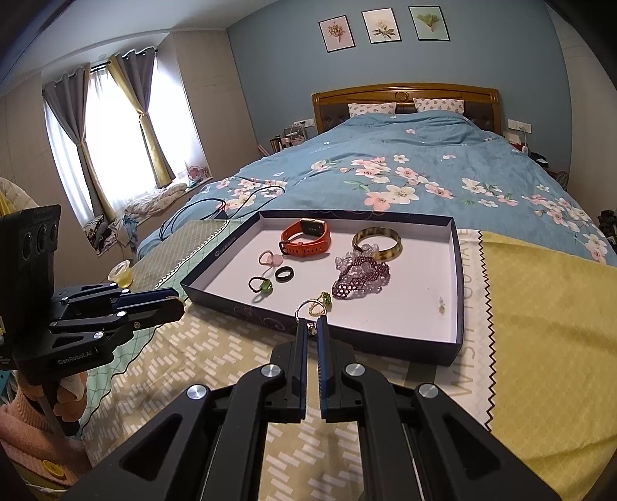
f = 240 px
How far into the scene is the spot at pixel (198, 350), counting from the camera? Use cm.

21.5

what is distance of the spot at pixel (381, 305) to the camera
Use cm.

21.6

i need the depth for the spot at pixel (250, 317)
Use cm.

22.3

